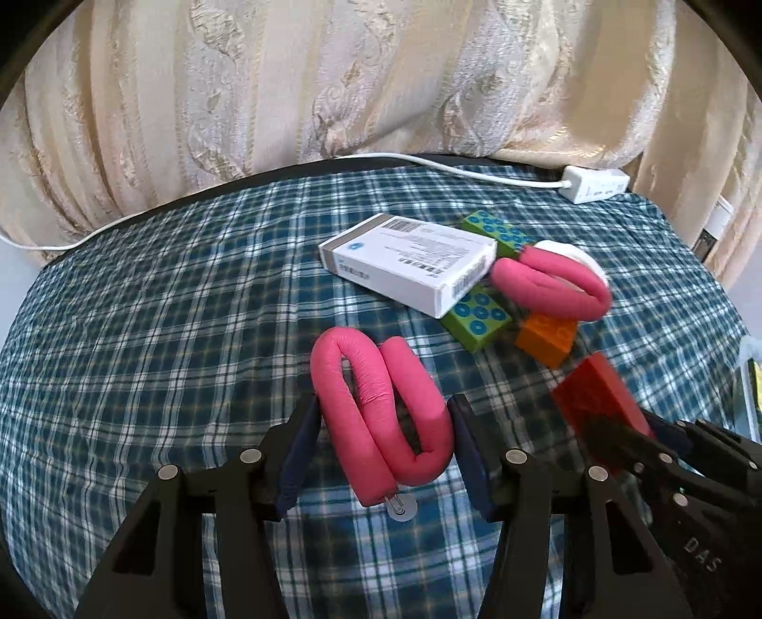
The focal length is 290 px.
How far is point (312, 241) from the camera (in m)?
0.23
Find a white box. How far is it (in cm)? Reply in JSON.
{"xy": [424, 265], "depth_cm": 15.2}
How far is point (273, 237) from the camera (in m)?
0.23
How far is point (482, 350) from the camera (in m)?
0.16
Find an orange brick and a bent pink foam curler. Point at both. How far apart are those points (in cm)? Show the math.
Orange brick: at (546, 338), depth ≈ 14.6 cm
Bent pink foam curler: at (374, 452), depth ≈ 9.7 cm
Difference across the image ≈ 10.2 cm
Depth difference = 14.6 - 9.7 = 4.9 cm
Straight-line distance = √(difference across the image² + depth difference²) = √(10.2² + 4.9²) = 11.3 cm
